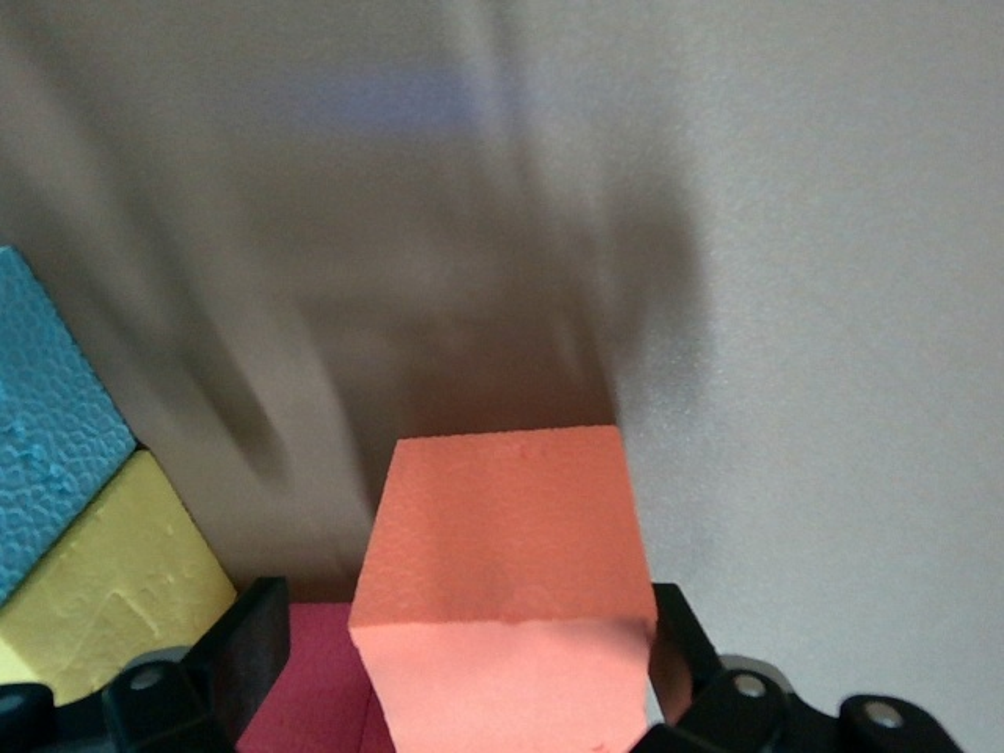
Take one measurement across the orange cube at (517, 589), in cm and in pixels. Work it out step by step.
True size ≈ 5.9 cm
Opposite edges: (356, 589), (651, 589)
Size in the image = 651 − 356 = 295 px
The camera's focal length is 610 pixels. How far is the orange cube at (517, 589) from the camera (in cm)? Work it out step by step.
Depth = focal length × true size ÷ size in the image = 610 × 5.9 ÷ 295 = 12.2 cm
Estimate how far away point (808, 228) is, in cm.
12.9
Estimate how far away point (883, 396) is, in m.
0.152
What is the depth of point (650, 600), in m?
0.116
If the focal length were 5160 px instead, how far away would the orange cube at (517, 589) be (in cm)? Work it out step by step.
Depth = focal length × true size ÷ size in the image = 5160 × 5.9 ÷ 295 = 103.2 cm
